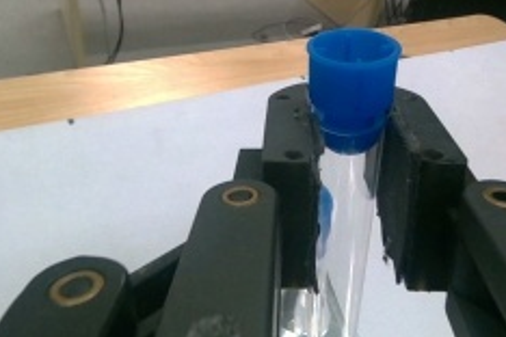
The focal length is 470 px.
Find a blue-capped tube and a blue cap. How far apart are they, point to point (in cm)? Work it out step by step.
Blue-capped tube: pixel (347, 199), depth ≈ 10.0 cm
Blue cap: pixel (342, 109), depth ≈ 9.4 cm
Offset across the image ≈ 1.9 cm
Depth offset = 10.0 - 9.4 = 0.6 cm
Straight-line distance = √(offset across the image² + depth offset²) = √(1.9² + 0.6²) = 2.0 cm
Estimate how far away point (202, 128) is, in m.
0.356
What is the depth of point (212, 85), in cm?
43.8
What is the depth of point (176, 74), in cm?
44.6
